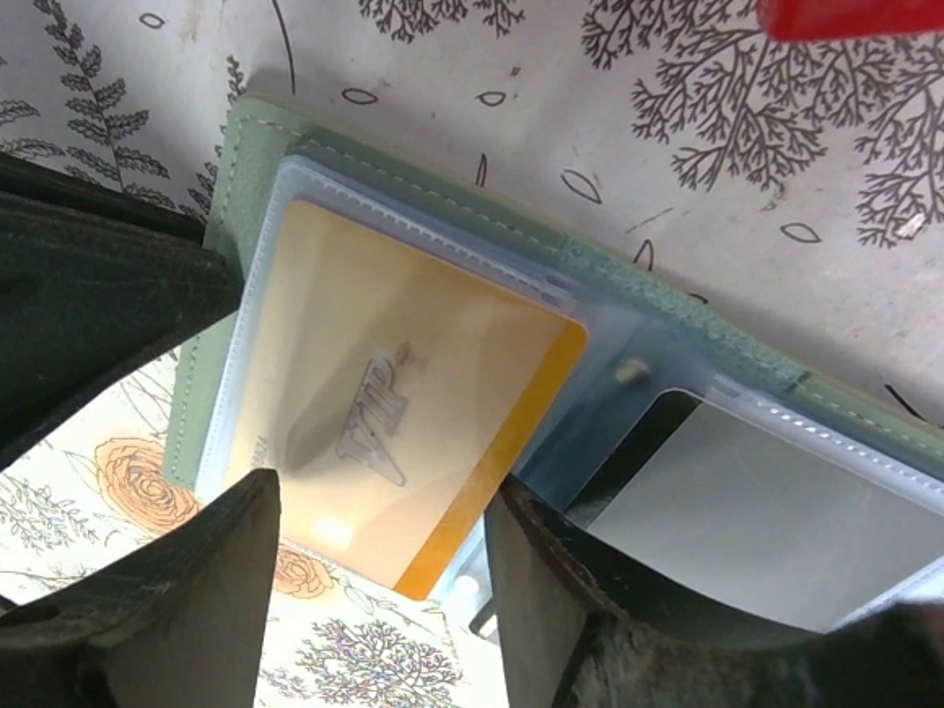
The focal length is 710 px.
Going by the photo, to move the dark grey card located at <762, 521> to where the card holder located at <231, 214> is, would you go right or left?

Left.

As the image shows it, is the yellow card located at <406, 393> left or right of the dark grey card located at <762, 521>?

Left.

Down or up in the picture: which way must the dark grey card located at <762, 521> go to end up at the yellow card located at <406, 393>?

Up.

To get the card holder located at <231, 214> onto the dark grey card located at <762, 521>, is the required image direction down or up?

Down.

